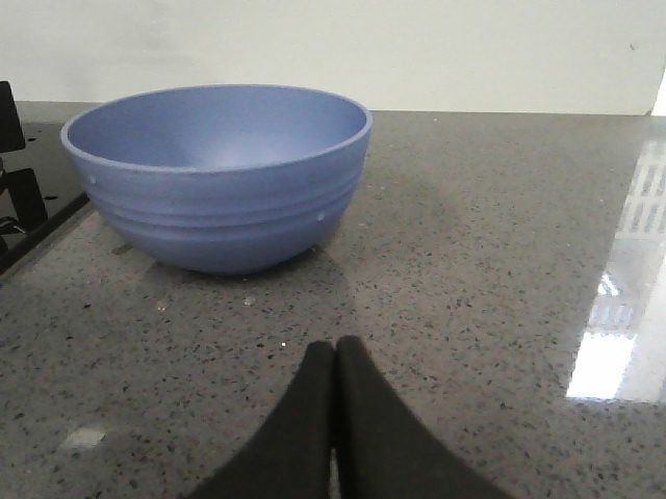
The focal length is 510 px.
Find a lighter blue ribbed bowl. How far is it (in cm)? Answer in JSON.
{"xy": [216, 172], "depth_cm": 19.4}
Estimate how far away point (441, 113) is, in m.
0.532
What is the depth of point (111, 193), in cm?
20.9
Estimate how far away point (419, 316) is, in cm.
23.6
